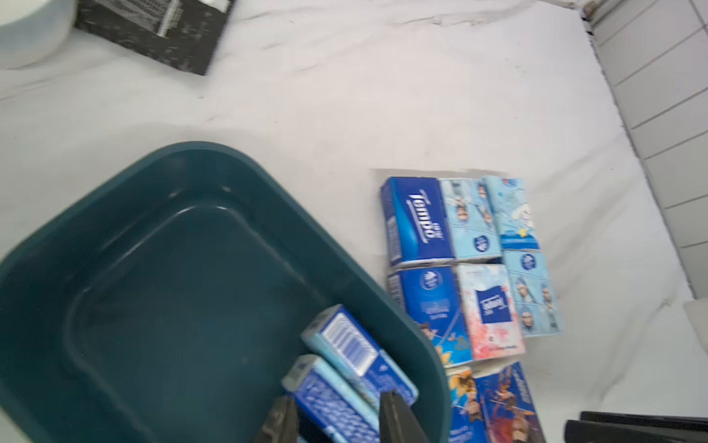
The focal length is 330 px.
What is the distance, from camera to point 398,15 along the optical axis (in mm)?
406

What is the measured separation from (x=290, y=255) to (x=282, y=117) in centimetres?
12.4

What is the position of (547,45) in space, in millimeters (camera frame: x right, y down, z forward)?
(286, -247, 521)

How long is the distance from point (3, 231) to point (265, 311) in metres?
0.175

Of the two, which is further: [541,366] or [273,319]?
[541,366]

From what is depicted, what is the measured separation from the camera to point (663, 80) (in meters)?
0.527

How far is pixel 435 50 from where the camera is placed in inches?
16.31

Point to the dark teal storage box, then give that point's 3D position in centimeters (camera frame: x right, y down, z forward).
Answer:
[157,307], at (-13.4, 5.5, 21.6)

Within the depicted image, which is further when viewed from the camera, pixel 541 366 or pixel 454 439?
pixel 541 366

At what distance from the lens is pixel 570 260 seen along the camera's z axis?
0.399 m

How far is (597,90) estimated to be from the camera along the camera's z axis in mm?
541

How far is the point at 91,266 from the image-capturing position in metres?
0.206

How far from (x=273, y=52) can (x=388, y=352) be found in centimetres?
27.4

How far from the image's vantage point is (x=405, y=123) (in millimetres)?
359

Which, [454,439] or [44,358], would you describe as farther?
[454,439]

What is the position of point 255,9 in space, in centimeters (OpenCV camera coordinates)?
(-9.9, -19.9, 32.4)

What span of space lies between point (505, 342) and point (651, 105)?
1.579 ft

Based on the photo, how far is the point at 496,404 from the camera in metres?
0.277
